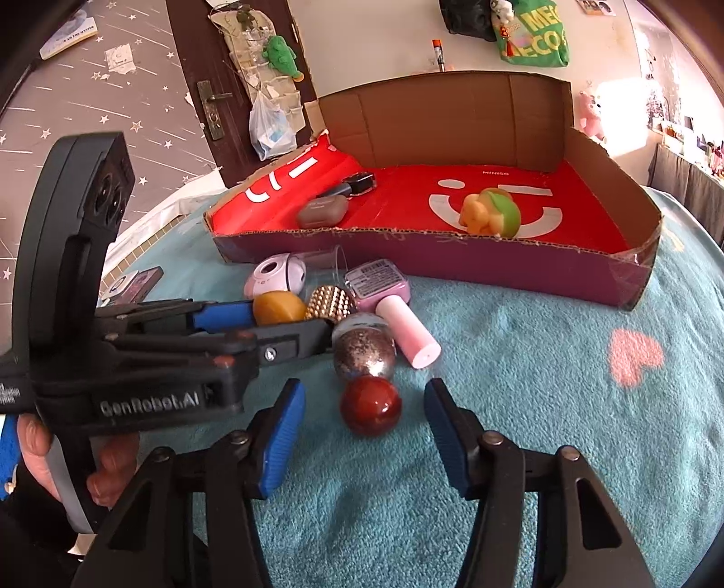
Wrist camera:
> With respect to the silver glittery bottle @ (364, 355), what is the relative position of the glossy dark red ball @ (371, 406) along the camera's left/right, up/down and forward/back axes? Give it in cm. Count left and down and forward as positive.
(-0.3, 1.8, -1.1)
> is the glossy dark red ball down or up from the barcode label in the frame
down
> I need to know whether the glossy dark red ball is narrow enough for fingers that open to 4 cm. Is it? (Y/N)
Y
> Destination is the glossy dark red ball. Moving the barcode label there: closer to the camera or farther from the camera?
closer
